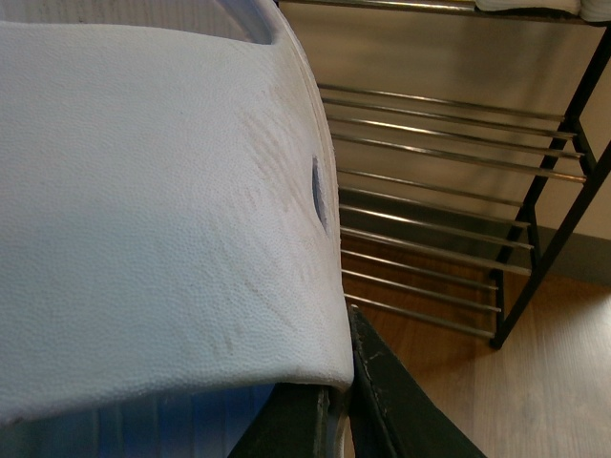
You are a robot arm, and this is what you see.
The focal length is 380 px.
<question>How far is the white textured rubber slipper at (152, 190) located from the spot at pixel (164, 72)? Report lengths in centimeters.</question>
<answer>Around 2.6 centimeters, point to point.</answer>
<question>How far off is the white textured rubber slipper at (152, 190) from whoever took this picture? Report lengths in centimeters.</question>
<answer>Maybe 6.1 centimeters.</answer>
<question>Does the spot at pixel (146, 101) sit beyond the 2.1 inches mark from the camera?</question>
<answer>Yes.</answer>
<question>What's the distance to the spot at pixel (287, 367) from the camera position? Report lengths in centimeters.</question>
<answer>Maybe 6.5 centimeters.</answer>
